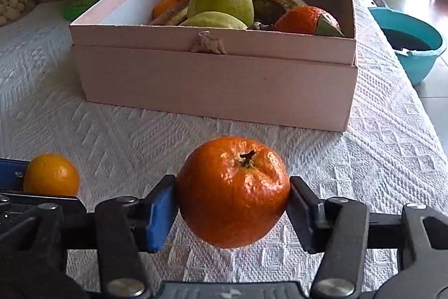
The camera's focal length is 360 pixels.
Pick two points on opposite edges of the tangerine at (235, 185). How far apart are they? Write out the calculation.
Real span ≈ 3.9 cm
Endpoints: (203, 240), (260, 143)
Span in pixels = sqrt((260 - 203)^2 + (240 - 143)^2) = 113 px
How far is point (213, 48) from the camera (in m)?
0.211
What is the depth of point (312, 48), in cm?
19.8
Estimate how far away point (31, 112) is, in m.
0.263
